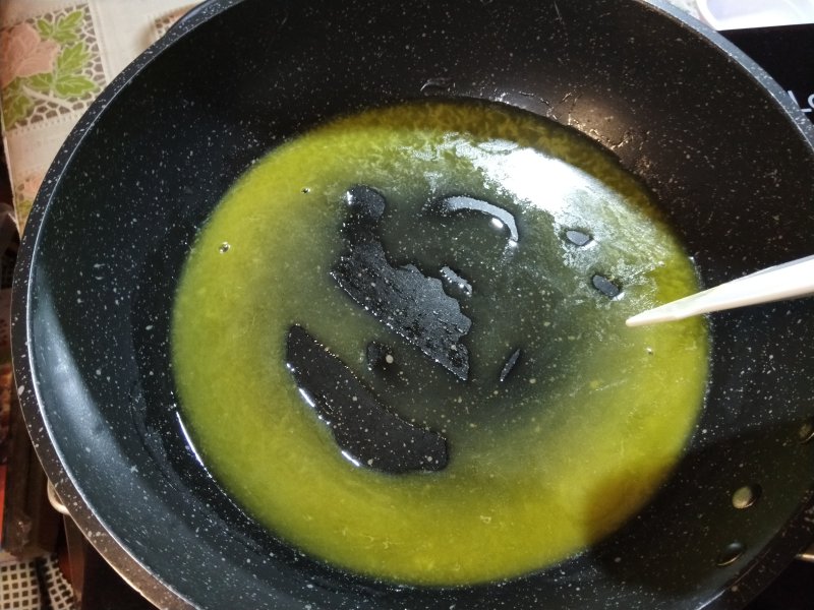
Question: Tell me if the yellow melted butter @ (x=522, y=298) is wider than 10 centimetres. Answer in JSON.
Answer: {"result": true}

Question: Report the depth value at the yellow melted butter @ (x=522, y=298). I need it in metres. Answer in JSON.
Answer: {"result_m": 0.400}

